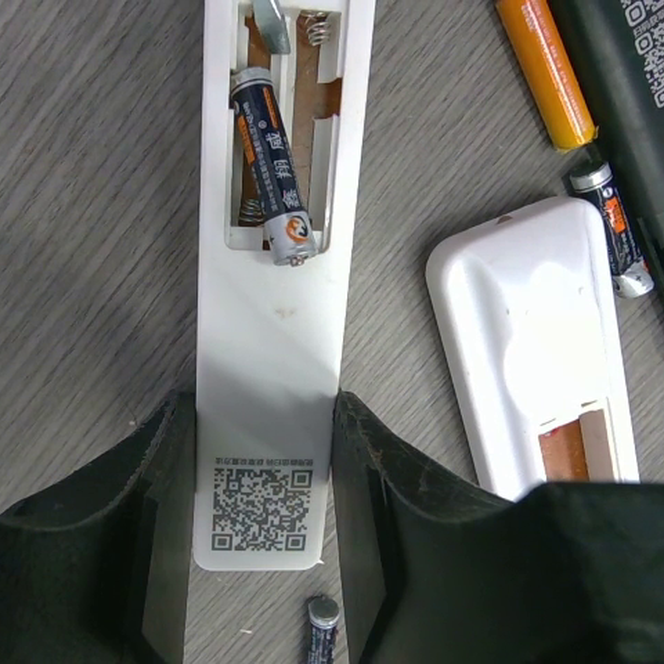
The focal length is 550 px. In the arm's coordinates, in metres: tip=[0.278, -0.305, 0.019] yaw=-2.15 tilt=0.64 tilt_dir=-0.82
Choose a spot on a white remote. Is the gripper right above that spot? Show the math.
White remote: at (269, 318)
Where the gripper would land: (264, 401)
Offset right in the image ≈ -0.001 m
Offset up in the image ≈ 0.028 m
Image right, in the arm's axes = (cos(yaw), sin(yaw)) = (cos(-2.15), sin(-2.15)) = (-0.547, -0.837)
Image up, in the arm's axes = (-sin(yaw), cos(yaw)) = (0.837, -0.547)
Move = offset right · image right + offset up · image up = -0.001 · (-0.547, -0.837) + 0.028 · (0.837, -0.547) = (0.024, -0.014) m
Target = tip + move = (0.278, -0.305) + (0.024, -0.014) = (0.302, -0.319) m
Length of the move = √(0.024² + (-0.014)²) = 0.028 m
Lined up (within 0.02 m)? 0.028 ≥ 0.02, so no
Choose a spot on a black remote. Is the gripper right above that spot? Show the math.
Black remote: at (649, 125)
Where the gripper would land: (264, 401)
Offset right in the image ≈ 0.100 m
Offset up in the image ≈ 0.074 m
Image right, in the arm's axes = (cos(yaw), sin(yaw)) = (cos(-2.15), sin(-2.15)) = (-0.547, -0.837)
Image up, in the arm's axes = (-sin(yaw), cos(yaw)) = (0.837, -0.547)
Move = offset right · image right + offset up · image up = 0.100 · (-0.547, -0.837) + 0.074 · (0.837, -0.547) = (0.007, -0.124) m
Target = tip + move = (0.278, -0.305) + (0.007, -0.124) = (0.285, -0.429) m
Length of the move = √(0.007² + (-0.124)²) = 0.124 m
Lined up (within 0.02 m)? 0.124 ≥ 0.02, so no
